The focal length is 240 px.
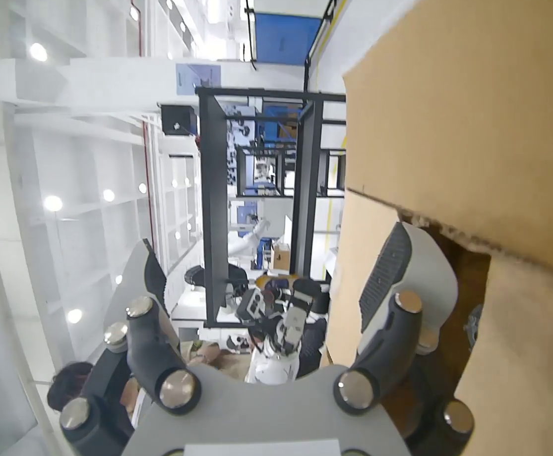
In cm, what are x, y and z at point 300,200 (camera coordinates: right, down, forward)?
(9.9, -10.3, 99.1)

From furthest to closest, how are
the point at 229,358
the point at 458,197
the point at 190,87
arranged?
1. the point at 190,87
2. the point at 229,358
3. the point at 458,197

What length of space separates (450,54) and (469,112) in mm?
29

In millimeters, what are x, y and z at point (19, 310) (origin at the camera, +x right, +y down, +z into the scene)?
(-3717, 1200, 3348)

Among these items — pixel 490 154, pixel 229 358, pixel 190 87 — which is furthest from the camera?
pixel 190 87

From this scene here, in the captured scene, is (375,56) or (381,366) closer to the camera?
(381,366)

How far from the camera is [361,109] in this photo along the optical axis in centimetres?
20.1

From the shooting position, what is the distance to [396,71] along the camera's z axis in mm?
139

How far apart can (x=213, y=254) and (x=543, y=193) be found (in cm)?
78.1

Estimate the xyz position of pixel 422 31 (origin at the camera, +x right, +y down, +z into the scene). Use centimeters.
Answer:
(7.4, -9.9, 10.8)

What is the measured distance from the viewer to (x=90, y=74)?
10.753 feet

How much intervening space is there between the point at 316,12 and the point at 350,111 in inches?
132.40

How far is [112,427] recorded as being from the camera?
0.064 metres

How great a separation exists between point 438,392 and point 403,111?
0.141 metres

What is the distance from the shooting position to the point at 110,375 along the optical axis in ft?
0.240

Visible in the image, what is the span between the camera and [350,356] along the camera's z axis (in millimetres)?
283

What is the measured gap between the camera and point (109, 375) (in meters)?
0.073

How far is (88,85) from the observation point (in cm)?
332.8

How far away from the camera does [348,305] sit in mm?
290

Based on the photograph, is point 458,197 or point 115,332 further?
point 458,197

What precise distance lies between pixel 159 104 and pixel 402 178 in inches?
169.84

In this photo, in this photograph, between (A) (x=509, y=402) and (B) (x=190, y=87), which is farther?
(B) (x=190, y=87)

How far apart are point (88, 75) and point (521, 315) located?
4862 mm
